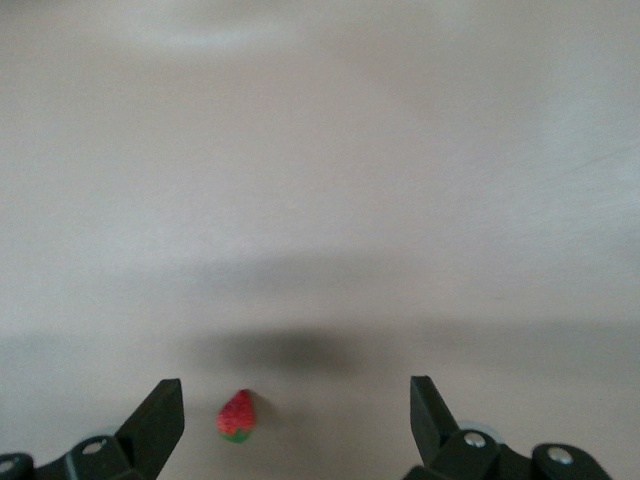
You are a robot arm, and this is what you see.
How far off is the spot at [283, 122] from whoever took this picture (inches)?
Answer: Roughly 12 inches.
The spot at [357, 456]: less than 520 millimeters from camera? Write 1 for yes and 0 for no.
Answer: 1
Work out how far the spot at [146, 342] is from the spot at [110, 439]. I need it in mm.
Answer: They're about 272 millimeters apart.
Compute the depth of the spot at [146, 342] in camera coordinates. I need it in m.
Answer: Roughly 0.36 meters from the viewpoint.
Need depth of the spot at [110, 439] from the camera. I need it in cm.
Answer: About 11 centimeters from the camera.
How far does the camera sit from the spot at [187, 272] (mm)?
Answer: Depth: 342 millimeters.
